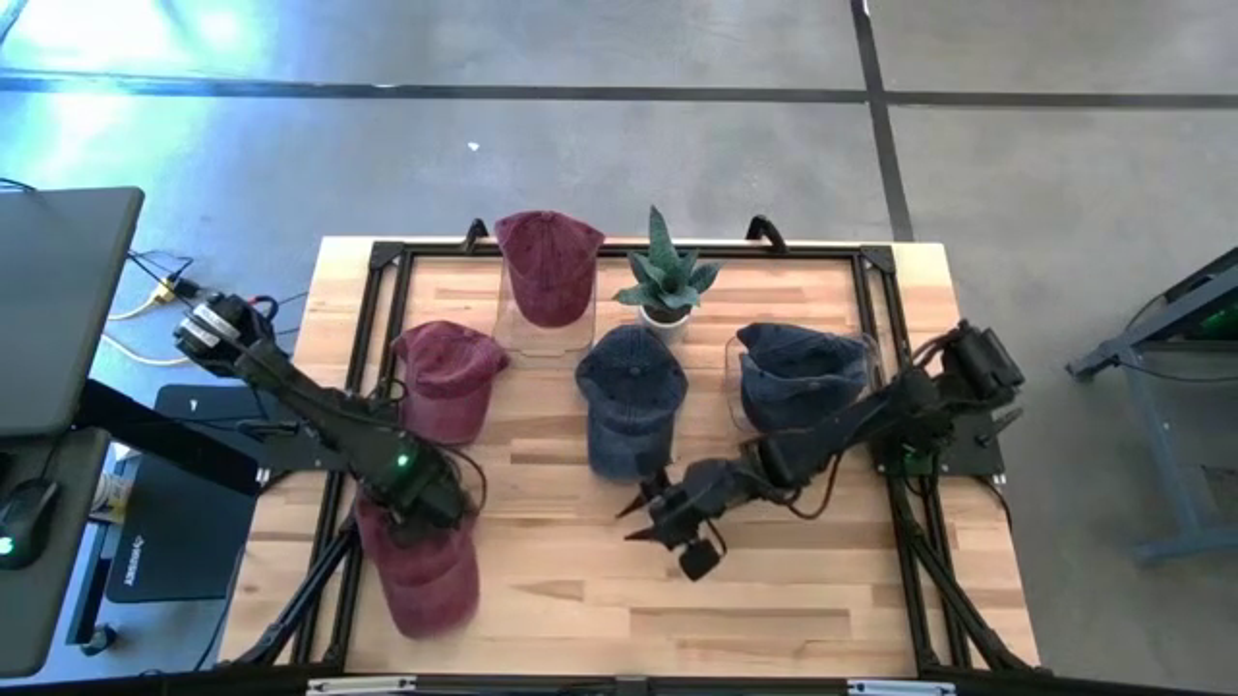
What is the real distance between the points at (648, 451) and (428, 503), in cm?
29.3
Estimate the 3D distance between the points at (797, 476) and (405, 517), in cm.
54.1
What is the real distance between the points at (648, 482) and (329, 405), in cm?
41.0
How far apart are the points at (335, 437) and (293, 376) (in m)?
0.083
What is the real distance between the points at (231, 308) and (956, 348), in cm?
81.6
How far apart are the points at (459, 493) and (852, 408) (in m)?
0.502
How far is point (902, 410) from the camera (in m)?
0.676
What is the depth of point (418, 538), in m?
0.862
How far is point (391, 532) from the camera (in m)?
0.856
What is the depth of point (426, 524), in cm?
87.5
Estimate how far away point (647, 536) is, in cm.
84.9
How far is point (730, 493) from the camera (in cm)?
71.1
